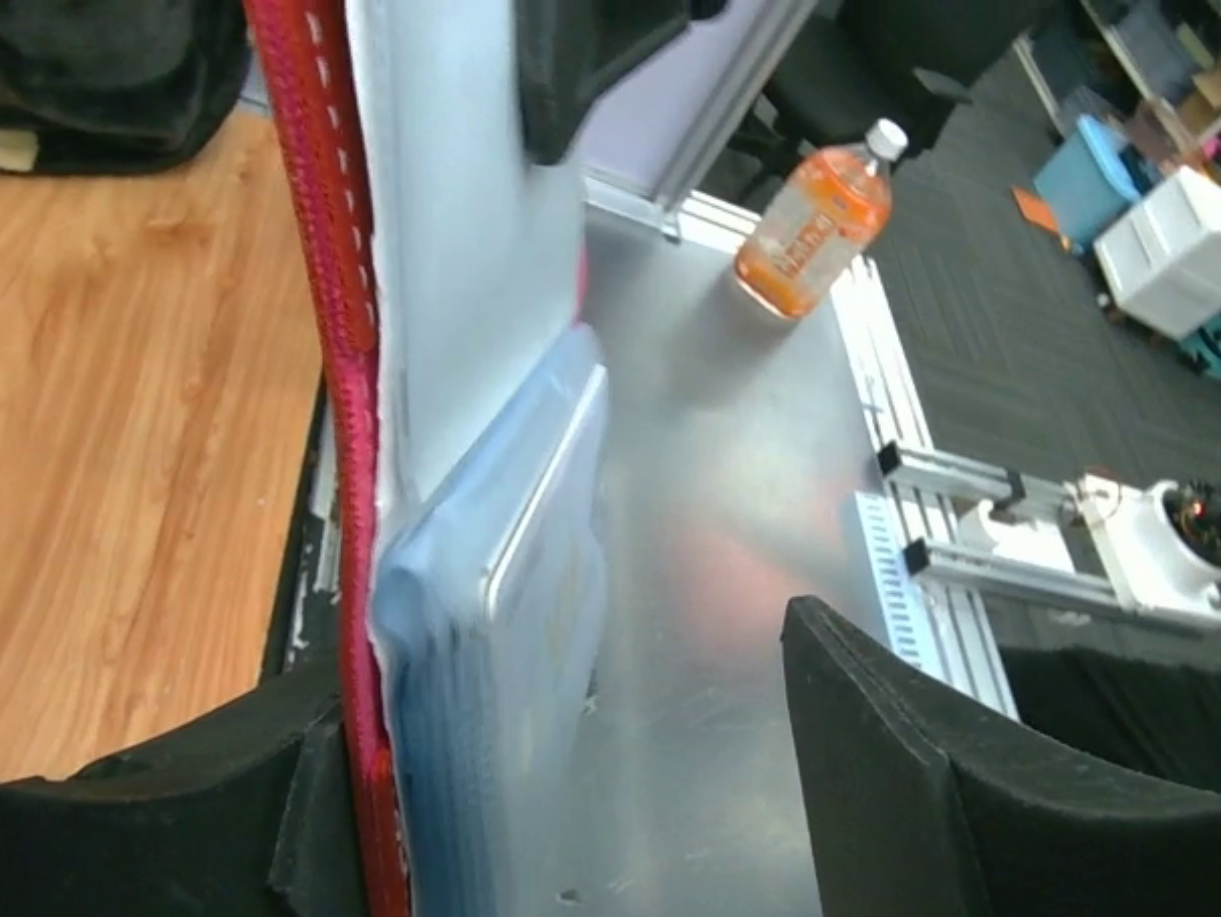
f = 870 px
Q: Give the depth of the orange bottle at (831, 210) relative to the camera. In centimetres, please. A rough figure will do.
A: 80 cm
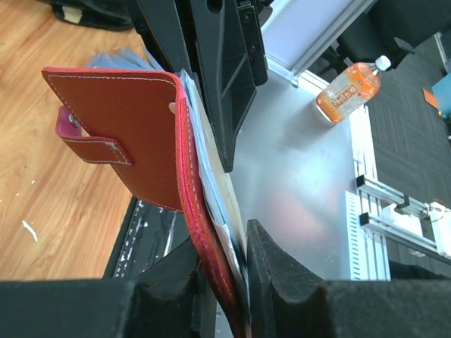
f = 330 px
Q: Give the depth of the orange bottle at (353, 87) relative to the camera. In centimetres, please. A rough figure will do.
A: 80 cm
